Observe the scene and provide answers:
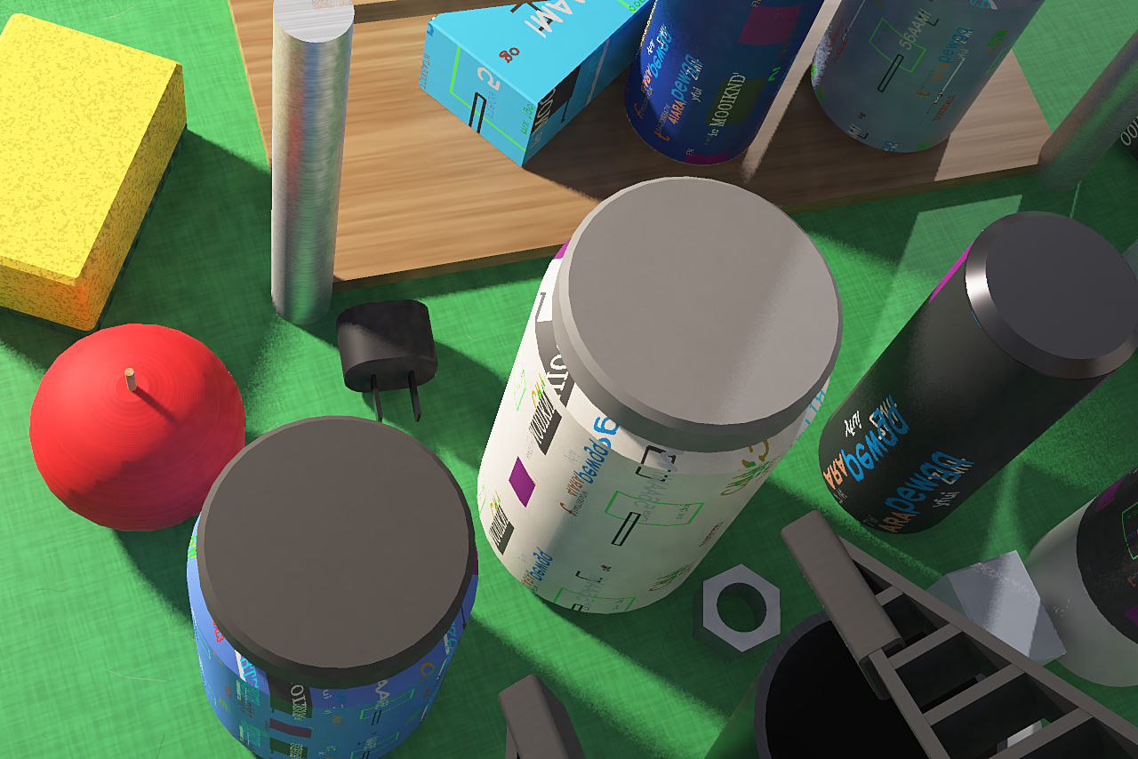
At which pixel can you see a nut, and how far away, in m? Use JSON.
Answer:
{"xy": [750, 594], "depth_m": 0.500}

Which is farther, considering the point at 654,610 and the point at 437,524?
the point at 654,610

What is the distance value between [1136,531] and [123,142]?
340 millimetres

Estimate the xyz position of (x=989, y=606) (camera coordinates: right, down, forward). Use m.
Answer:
(0.138, 0.075, 0.498)

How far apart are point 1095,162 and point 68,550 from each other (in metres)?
0.403

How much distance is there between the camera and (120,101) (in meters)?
0.499

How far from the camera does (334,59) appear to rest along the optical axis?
392 mm

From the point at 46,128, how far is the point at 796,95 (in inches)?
10.95

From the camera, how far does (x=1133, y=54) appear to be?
0.537m

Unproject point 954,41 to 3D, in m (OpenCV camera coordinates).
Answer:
(0.132, -0.116, 0.521)

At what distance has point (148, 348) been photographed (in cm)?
44.6

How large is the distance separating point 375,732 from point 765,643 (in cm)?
14.0

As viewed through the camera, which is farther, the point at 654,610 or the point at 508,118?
the point at 508,118

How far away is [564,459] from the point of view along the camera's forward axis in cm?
40.2

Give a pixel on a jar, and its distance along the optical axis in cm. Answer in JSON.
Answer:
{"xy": [330, 587], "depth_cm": 37.2}

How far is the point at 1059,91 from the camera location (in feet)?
2.059

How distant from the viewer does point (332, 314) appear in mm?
525

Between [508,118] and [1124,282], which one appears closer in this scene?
[1124,282]

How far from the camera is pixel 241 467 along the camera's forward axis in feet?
1.252
